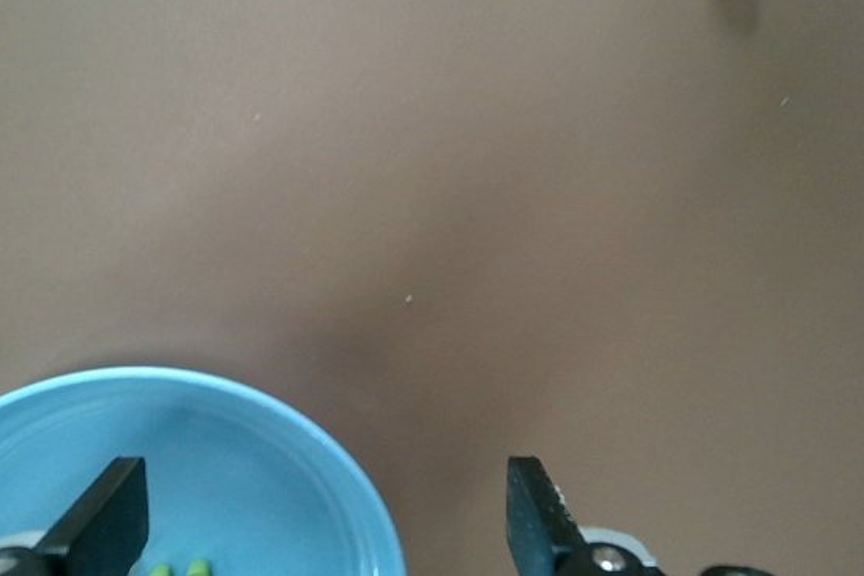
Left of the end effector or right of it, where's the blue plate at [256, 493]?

Pretty sure it's left.

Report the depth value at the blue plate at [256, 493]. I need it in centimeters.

The blue plate at [256, 493] sits about 23.5 centimetres away.

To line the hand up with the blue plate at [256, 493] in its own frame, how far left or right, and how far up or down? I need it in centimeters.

To center the blue plate at [256, 493] on the tool axis, the gripper moves 3.3 centimetres to the left and 4.2 centimetres down.

